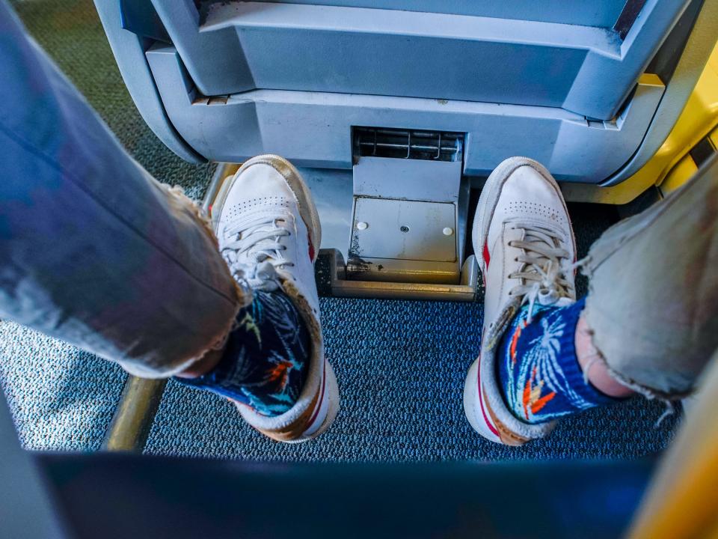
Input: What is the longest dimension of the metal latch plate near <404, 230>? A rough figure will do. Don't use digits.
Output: twelve centimetres
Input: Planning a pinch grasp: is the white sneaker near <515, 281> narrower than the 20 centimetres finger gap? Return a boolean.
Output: true
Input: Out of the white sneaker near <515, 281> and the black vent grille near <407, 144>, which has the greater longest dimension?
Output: the white sneaker
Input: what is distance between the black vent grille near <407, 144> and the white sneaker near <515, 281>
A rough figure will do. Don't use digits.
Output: twenty centimetres
